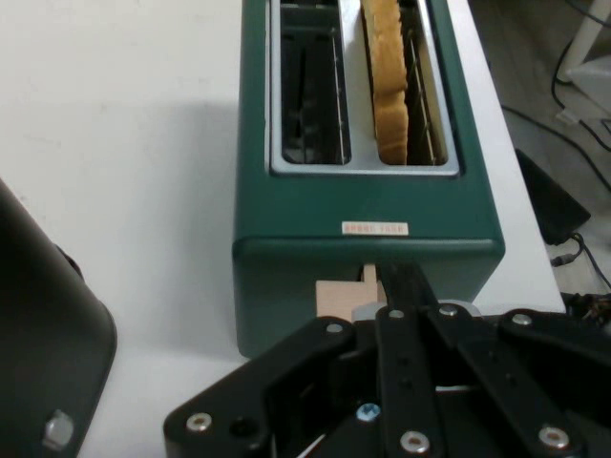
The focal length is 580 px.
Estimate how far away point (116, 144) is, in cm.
47.3
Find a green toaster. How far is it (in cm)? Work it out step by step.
Location: (323, 210)
Edge pixels: (237, 178), (487, 178)
Span in pixels = 487 − 237 = 250 px
Physical span ≈ 12.1 cm
Distance from the camera = focal length × physical span ÷ span in pixels = 580 × 12.1 ÷ 250 = 28.1 cm
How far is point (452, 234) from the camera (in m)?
0.261
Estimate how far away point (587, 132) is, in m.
1.286
